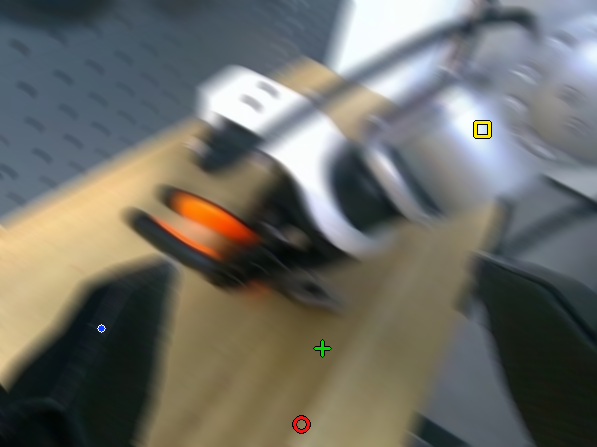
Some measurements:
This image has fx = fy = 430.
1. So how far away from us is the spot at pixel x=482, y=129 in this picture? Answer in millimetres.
172
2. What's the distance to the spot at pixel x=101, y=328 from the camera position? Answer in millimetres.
66
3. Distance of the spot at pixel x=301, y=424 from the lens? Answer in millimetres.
257
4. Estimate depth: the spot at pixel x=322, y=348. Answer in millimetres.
295
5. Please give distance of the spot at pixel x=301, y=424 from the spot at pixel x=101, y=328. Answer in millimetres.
220
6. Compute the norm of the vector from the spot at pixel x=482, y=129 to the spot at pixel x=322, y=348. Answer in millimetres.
183
